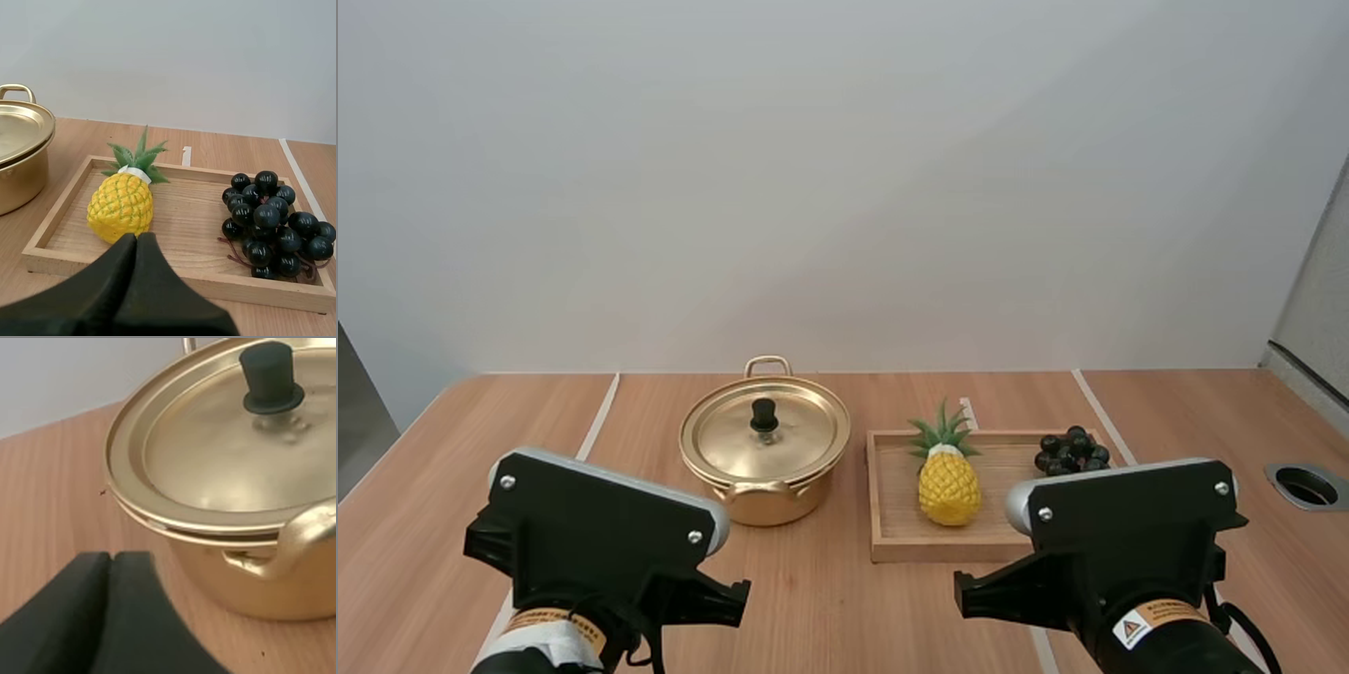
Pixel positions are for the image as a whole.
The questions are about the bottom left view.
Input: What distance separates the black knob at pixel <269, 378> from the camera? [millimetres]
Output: 262 mm
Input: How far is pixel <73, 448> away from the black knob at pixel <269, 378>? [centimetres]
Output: 22.7 cm
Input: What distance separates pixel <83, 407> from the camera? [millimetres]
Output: 497 mm
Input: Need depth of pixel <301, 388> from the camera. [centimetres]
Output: 27.5 cm
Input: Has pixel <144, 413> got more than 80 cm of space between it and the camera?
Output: No
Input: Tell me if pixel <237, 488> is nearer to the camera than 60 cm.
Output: Yes
